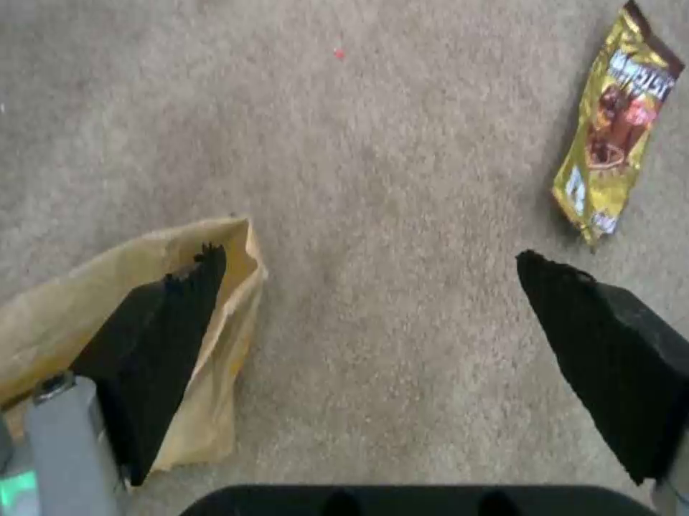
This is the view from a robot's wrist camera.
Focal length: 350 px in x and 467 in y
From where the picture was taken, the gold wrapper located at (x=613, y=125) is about 300 mm away.
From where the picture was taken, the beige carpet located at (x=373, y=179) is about 252 mm away.
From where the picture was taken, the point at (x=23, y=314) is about 137 mm away.
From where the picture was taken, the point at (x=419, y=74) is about 282 mm away.
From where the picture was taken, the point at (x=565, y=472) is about 233 mm away.
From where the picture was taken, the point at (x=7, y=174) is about 205 mm away.
